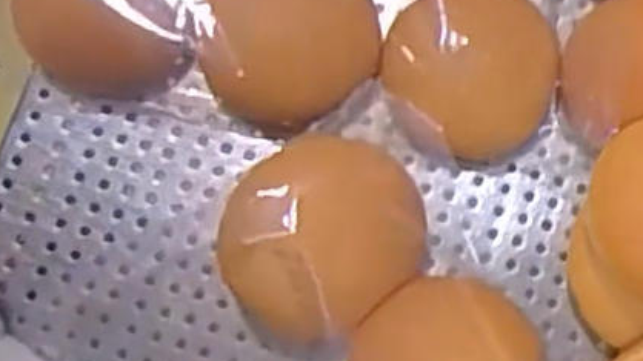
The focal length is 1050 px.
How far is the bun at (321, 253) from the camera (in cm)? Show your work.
Edges: (319, 134), (319, 344)
True span: about 10.8 cm
Span in the image = 344 - 134 = 210 px
Distance from the camera = focal length * true span / span in the image = 1050 * 10.8 / 210 = 54.0 cm
